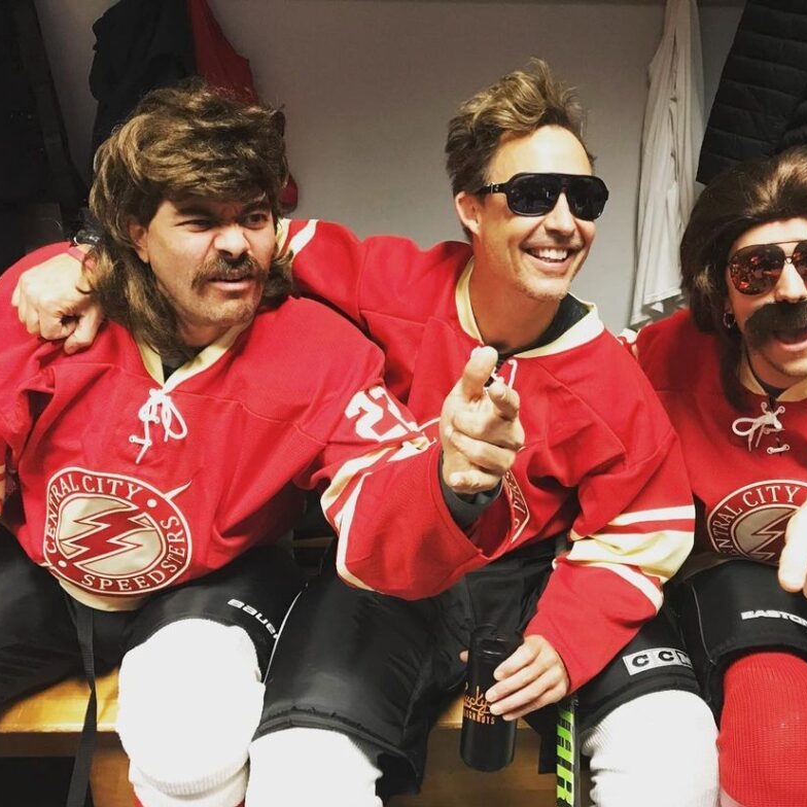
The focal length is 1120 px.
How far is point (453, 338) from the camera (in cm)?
131.5
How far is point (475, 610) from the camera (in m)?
1.31
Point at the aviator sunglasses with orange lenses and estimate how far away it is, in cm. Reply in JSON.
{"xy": [803, 259], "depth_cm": 124.1}
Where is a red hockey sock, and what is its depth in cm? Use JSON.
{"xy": [782, 758], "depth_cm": 111.1}
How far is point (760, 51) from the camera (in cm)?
154.0
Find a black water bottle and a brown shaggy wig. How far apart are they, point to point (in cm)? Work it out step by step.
Black water bottle: pixel (477, 713), depth ≈ 115.3 cm
Brown shaggy wig: pixel (178, 171), depth ≈ 117.1 cm
Difference across the image ≈ 64.2 cm
Depth difference = 117.1 - 115.3 = 1.8 cm
Straight-line distance = sqrt(difference across the image^2 + depth difference^2) = sqrt(64.2^2 + 1.8^2) = 64.2 cm
